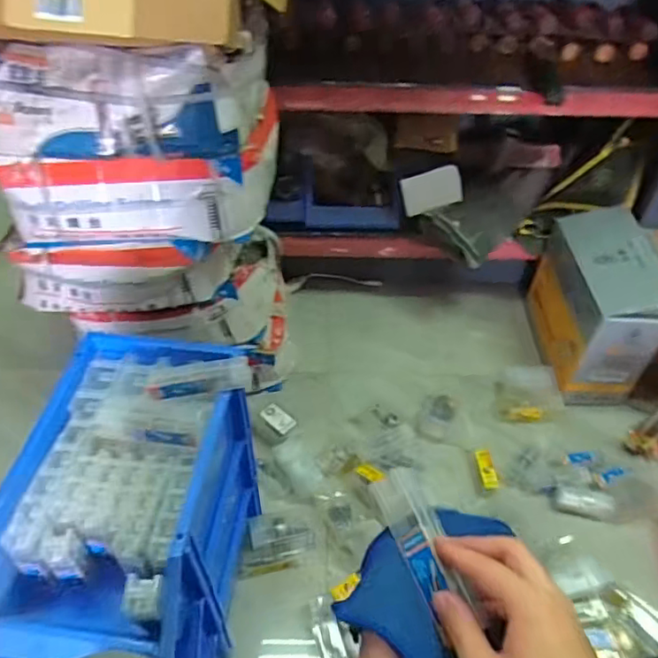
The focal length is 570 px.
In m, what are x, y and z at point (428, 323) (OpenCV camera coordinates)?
(0.218, -0.013, 1.255)

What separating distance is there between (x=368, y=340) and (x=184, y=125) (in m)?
0.64

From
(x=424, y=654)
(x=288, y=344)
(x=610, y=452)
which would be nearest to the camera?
(x=424, y=654)

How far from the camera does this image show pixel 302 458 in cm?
100.3

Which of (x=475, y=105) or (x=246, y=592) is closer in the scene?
(x=246, y=592)

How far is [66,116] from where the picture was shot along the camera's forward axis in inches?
27.05

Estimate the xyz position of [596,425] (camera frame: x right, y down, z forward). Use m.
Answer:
(0.514, 0.186, 1.101)

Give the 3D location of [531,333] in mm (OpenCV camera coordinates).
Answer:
(446, 11, 1259)

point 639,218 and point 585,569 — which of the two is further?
point 639,218

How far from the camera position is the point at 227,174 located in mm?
812

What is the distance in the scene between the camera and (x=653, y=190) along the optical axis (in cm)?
108.9

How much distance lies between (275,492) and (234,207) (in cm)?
49.6

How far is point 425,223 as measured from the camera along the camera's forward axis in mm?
1184

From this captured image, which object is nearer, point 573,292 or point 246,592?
point 246,592

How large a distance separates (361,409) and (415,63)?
2.161 feet

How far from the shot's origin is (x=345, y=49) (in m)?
1.03

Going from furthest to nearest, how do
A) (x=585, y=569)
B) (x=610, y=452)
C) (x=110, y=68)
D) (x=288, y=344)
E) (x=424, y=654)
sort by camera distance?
(x=288, y=344)
(x=610, y=452)
(x=585, y=569)
(x=110, y=68)
(x=424, y=654)

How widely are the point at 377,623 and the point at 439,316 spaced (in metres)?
0.96

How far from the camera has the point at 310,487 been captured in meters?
0.98

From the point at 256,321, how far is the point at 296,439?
0.753 feet

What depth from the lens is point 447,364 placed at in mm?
1195

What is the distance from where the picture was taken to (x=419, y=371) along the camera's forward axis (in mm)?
1186

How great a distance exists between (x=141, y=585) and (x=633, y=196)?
1.11 metres
